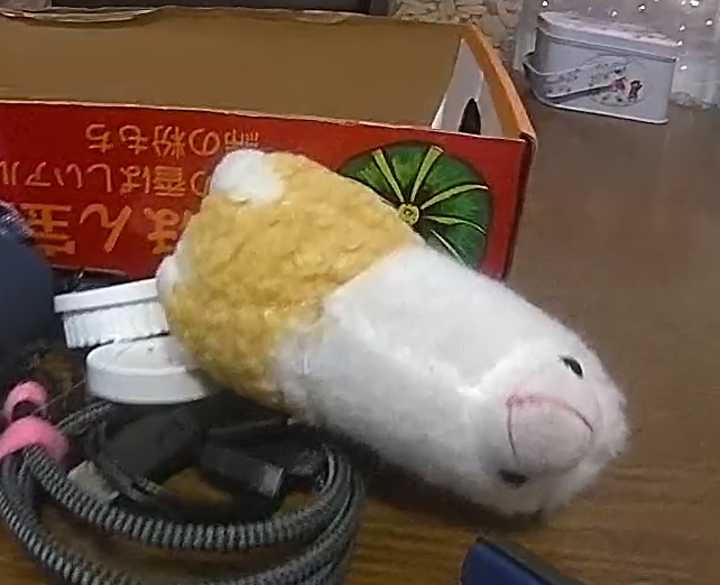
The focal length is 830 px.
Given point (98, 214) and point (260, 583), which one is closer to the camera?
point (260, 583)

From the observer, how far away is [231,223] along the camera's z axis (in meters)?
0.191

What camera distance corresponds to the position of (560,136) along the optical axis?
0.540m

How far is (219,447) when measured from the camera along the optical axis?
20.9cm

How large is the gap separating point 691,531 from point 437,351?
10.0cm

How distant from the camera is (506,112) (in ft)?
1.015

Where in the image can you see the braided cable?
(181,530)

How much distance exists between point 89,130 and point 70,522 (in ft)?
0.453

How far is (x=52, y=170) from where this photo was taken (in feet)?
0.902

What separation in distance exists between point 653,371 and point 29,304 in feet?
0.700

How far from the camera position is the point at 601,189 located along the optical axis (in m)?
0.455

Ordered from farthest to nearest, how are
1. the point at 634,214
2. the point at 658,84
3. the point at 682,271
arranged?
1. the point at 658,84
2. the point at 634,214
3. the point at 682,271

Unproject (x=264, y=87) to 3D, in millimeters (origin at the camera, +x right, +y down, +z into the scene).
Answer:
(-54, -121, 483)

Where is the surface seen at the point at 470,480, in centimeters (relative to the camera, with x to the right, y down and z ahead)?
(2.5, 4.1, 18.3)

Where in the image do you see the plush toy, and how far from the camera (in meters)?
(380, 327), 0.182 meters

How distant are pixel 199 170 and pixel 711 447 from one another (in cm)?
19.1

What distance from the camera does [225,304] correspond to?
18.9cm

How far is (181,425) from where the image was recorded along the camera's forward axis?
0.209 m

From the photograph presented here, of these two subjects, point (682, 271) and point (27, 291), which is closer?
point (27, 291)
